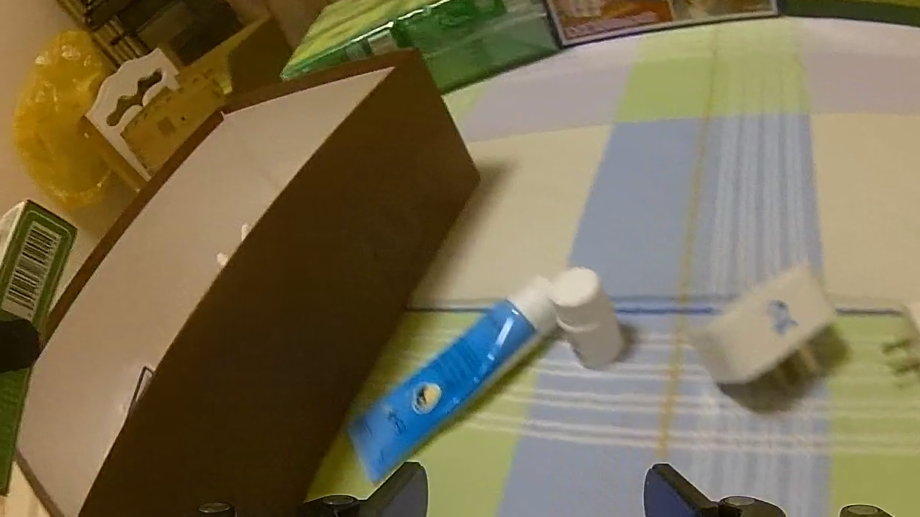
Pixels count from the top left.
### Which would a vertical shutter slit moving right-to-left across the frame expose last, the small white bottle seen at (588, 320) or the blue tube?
the blue tube

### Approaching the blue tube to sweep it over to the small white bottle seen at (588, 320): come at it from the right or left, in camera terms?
left

